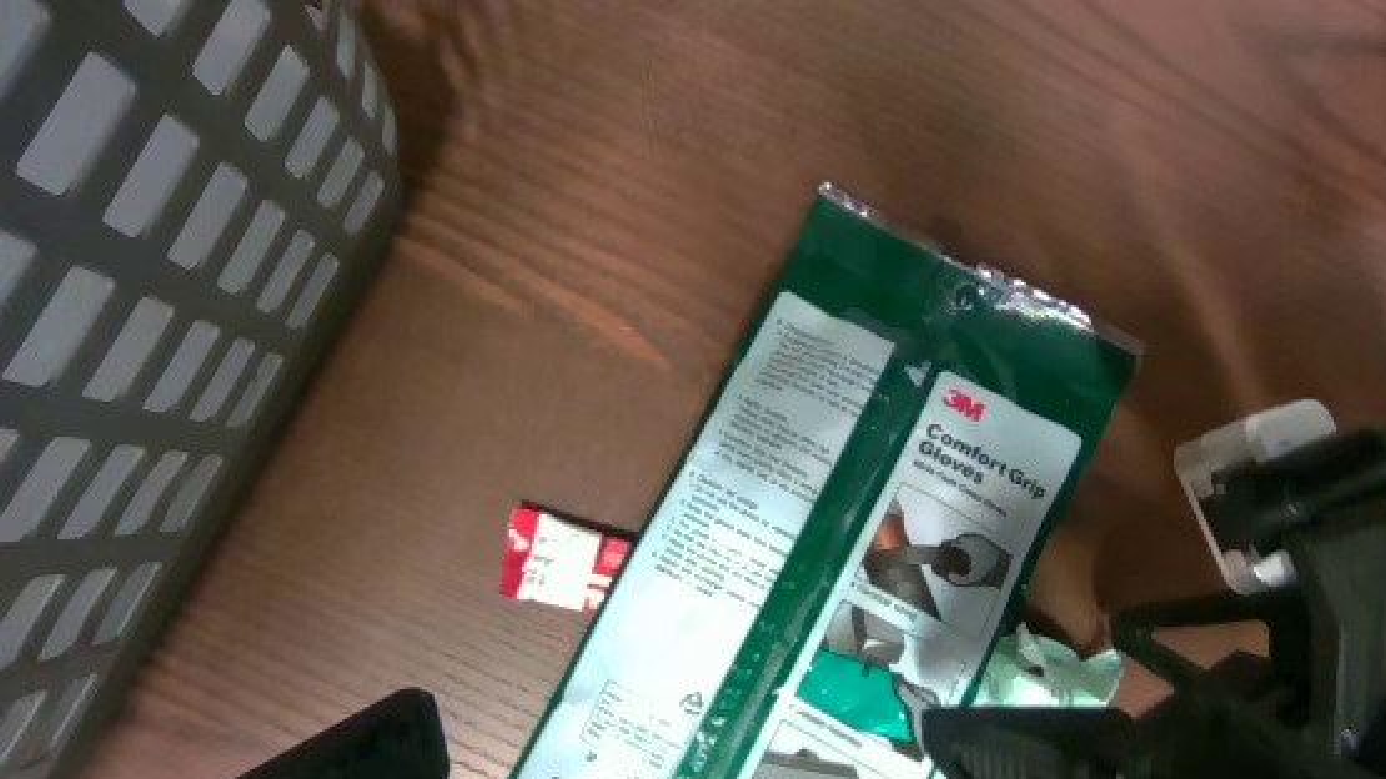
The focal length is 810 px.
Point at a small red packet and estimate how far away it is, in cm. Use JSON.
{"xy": [563, 553], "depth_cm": 30.9}
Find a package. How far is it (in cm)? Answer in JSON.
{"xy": [725, 772], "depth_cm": 28.5}
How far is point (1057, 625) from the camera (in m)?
0.331
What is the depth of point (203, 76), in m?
0.183
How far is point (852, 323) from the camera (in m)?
0.313
